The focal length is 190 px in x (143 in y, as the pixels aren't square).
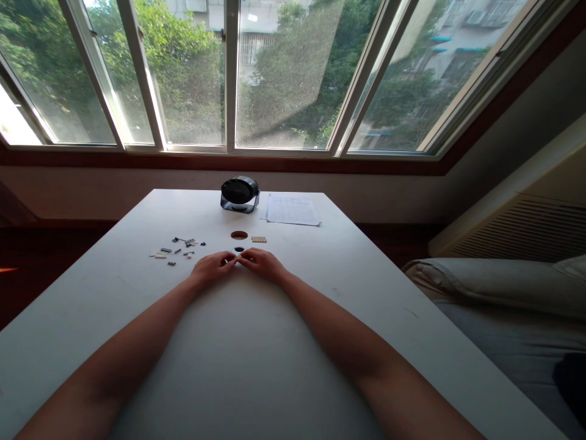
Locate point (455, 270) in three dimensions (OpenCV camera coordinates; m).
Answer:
(0.708, 0.309, 1.119)

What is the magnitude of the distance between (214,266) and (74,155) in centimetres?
167.0

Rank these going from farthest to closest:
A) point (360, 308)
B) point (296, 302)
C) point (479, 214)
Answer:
point (479, 214) → point (360, 308) → point (296, 302)

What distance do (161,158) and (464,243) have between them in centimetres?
262.2

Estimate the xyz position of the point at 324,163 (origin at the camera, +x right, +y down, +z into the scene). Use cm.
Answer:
(21.0, -55.8, 152.3)

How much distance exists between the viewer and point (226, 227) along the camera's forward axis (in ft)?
2.199

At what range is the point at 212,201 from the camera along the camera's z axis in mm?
855

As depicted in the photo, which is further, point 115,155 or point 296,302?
point 115,155

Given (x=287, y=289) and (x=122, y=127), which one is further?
(x=122, y=127)

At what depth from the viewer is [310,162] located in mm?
1469

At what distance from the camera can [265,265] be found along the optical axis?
1.532 ft

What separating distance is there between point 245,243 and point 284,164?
106.3 centimetres

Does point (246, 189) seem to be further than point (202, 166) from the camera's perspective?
No

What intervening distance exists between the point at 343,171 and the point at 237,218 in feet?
4.067

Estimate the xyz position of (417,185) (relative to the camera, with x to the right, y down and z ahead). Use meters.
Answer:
(1.037, -0.406, 2.037)

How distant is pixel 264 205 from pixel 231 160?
0.713 metres

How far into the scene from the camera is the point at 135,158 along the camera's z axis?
1.106 meters

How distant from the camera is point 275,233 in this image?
695 millimetres

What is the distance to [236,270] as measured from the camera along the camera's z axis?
472 mm

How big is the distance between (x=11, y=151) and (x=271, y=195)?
2028 millimetres

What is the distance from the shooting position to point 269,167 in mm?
1455

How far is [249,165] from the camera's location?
4.526ft

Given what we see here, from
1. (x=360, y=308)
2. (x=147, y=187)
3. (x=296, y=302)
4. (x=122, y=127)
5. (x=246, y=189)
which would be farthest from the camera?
(x=147, y=187)
